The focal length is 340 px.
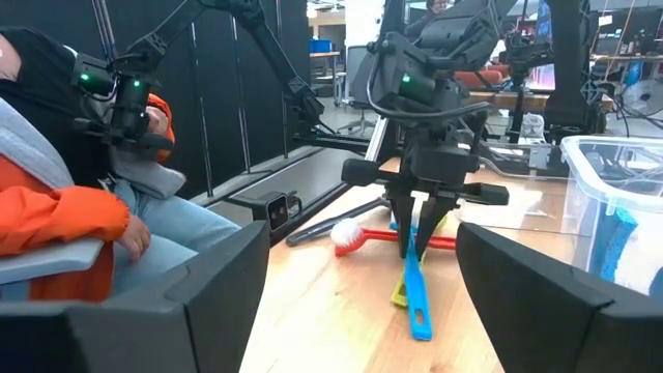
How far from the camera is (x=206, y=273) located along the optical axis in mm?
70

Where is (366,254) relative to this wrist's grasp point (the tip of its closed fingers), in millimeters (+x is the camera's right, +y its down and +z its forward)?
(34, 68, 324)

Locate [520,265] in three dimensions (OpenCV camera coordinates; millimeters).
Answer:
(42, 18, 75)

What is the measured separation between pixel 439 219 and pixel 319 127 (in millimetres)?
690

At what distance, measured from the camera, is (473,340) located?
30.0 centimetres

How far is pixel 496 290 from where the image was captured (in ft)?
0.274

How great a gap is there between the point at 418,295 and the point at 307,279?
0.127 metres

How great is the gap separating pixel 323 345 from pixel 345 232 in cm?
15.3

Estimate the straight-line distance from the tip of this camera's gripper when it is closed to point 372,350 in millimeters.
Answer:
225

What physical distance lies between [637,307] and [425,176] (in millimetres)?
302

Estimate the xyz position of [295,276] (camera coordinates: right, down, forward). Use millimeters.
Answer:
(-43, 105, 396)

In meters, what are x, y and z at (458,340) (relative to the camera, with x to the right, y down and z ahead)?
(0.115, 0.138, 0.302)

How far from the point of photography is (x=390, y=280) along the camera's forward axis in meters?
0.383

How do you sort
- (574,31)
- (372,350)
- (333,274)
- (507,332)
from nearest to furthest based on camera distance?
(507,332), (372,350), (333,274), (574,31)

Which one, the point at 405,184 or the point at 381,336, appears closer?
the point at 381,336

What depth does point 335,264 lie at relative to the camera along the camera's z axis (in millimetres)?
415

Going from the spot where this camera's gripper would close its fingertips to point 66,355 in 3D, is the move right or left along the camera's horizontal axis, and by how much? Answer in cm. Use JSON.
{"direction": "left", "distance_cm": 4.0}

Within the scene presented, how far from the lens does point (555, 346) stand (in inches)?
2.56

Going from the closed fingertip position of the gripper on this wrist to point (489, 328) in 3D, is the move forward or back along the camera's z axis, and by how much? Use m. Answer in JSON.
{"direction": "back", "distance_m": 0.022}

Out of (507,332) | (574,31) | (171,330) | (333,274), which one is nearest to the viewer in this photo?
(171,330)

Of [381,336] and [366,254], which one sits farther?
[366,254]

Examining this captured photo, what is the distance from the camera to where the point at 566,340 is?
62mm

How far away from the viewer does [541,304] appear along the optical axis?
0.224 feet

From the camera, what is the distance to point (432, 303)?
0.346m

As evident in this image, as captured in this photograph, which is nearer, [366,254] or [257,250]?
[257,250]

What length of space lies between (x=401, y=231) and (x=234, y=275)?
0.351 metres

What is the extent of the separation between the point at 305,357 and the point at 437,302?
5.82 inches
